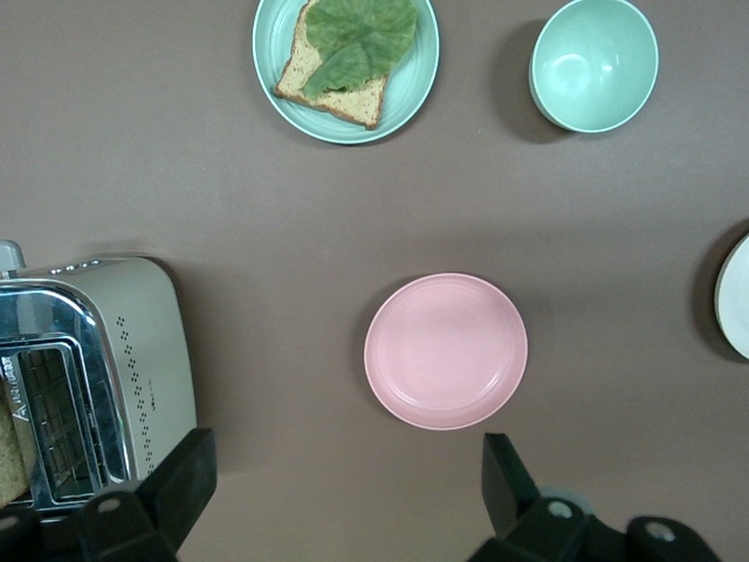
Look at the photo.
How far are the tips of the gripper jaws from the pink plate seen at (446, 348)? Use mm. Return JSON. -> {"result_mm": 412}
sideways offset the blue plate seen at (412, 79) vs gripper
Use mm. Return JSON. Count left as positive. -> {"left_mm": -48}
Is the gripper to the left of the toaster in the image? Return JSON. -> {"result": false}
Based on the wrist camera, what up or down move of the end effector aligns it with the blue plate seen at (412, 79)? Use mm. Return JSON. Use signs: + is down. -> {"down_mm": -261}
What distance separates the toaster from the camera? Use mm. Return JSON. -> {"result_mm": 375}
